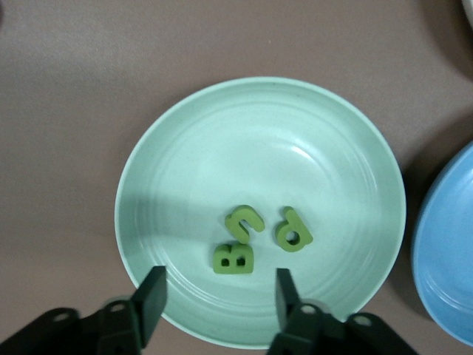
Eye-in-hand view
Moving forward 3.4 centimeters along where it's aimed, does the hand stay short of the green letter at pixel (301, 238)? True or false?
true

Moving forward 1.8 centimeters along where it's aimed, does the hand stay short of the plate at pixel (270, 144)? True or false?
true

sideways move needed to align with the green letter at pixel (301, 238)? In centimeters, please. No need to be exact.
right 6 centimeters

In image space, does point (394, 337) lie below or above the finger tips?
below

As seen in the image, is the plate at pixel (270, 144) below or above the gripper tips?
above

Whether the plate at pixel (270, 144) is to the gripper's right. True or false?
true

